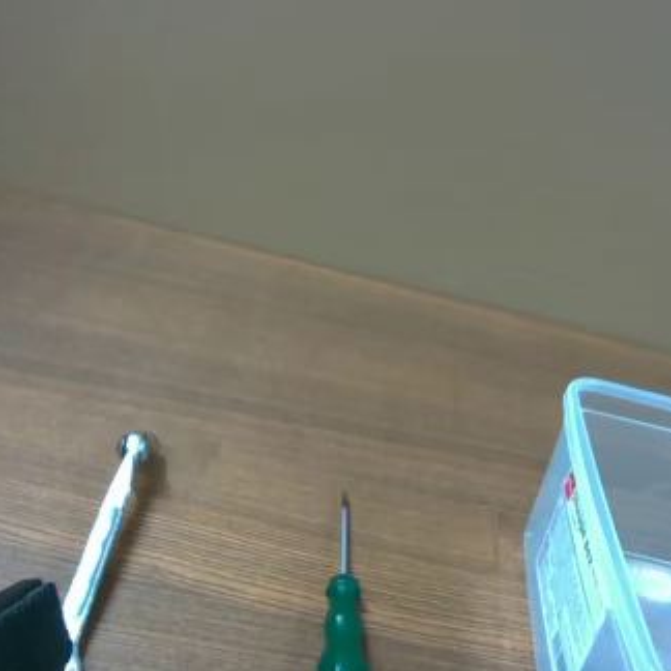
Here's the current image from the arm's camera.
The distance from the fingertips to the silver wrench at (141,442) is 10.7 inches.
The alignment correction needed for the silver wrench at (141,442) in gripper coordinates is 4.9 inches to the left and 4.2 inches down.
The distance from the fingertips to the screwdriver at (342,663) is 7.3 inches.
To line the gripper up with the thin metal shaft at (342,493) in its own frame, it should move 1.0 inches to the left and 5.8 inches down.
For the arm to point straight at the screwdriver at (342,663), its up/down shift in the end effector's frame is 5.7 inches down.
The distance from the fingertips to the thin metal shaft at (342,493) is 10.8 inches.
